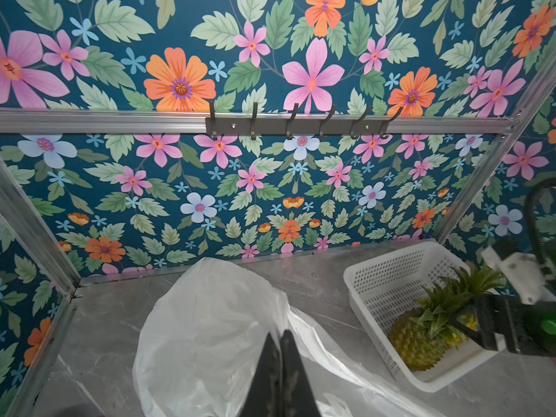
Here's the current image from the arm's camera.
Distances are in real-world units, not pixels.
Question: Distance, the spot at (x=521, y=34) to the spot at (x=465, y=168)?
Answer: 32.7 centimetres

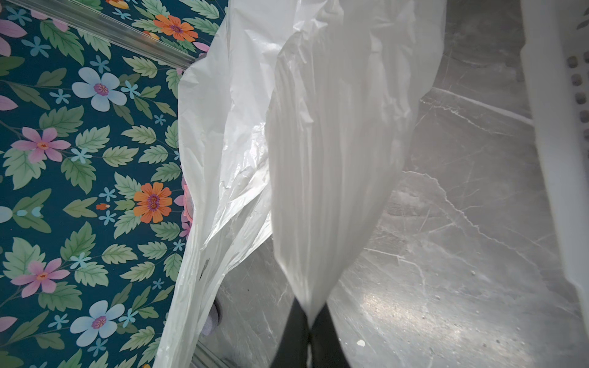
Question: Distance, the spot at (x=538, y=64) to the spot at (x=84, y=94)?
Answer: 72.2 centimetres

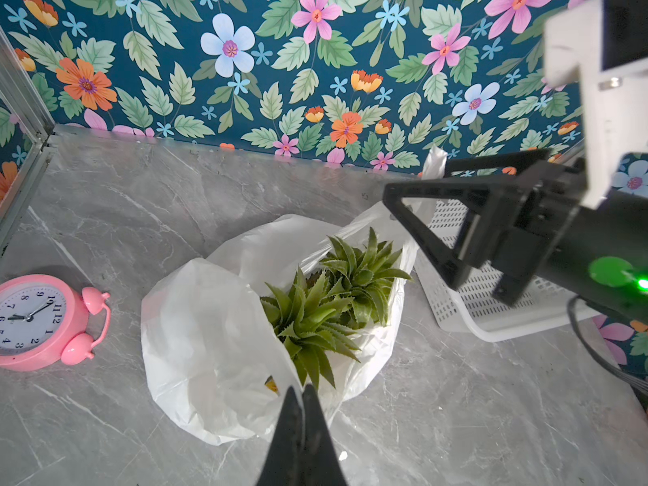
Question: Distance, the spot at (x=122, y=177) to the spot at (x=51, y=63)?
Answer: 19.6 centimetres

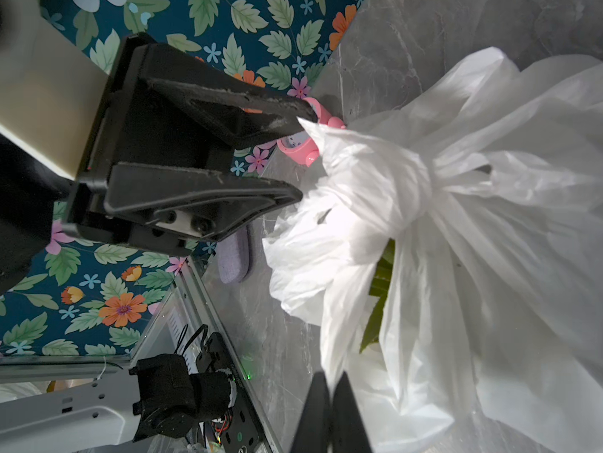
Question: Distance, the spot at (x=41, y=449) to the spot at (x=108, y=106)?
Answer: 35.9 centimetres

